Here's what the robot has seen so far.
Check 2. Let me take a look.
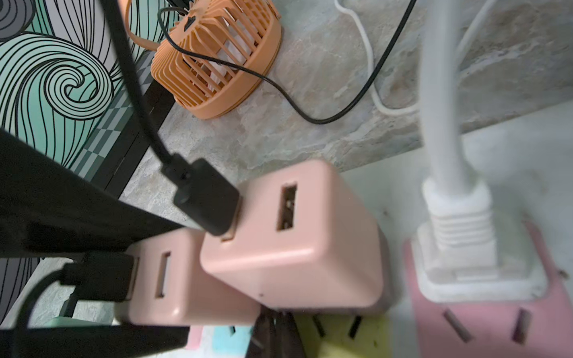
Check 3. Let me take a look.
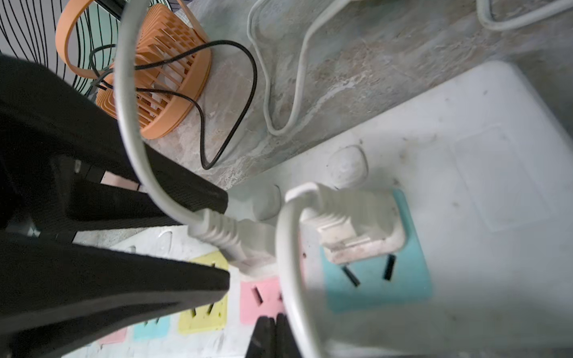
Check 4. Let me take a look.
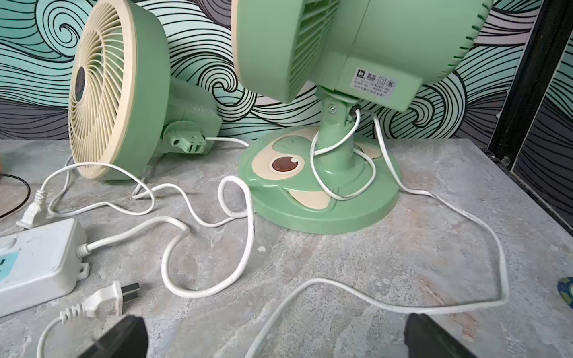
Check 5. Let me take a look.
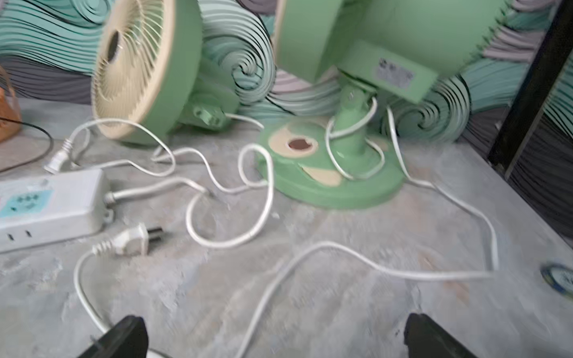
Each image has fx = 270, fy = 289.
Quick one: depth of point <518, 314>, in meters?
0.24

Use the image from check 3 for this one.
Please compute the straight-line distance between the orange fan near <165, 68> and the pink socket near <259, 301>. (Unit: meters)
0.25

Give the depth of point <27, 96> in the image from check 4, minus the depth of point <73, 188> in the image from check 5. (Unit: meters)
0.25

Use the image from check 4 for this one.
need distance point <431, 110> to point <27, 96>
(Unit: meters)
0.80

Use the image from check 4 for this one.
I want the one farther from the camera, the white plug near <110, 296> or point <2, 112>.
point <2, 112>

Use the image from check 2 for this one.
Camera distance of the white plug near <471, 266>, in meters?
0.07

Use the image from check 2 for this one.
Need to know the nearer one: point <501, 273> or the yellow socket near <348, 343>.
point <501, 273>

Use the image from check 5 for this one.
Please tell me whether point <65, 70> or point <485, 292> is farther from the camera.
point <65, 70>

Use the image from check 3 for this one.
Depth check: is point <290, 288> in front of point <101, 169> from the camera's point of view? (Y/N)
Y.

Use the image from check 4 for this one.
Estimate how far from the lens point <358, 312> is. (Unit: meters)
0.24

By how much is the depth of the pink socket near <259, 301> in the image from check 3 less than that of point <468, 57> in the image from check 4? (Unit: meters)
0.33

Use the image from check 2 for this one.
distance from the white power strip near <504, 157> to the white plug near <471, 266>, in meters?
0.04

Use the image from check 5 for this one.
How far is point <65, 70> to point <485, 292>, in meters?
0.79

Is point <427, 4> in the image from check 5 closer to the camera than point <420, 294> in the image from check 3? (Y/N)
N.

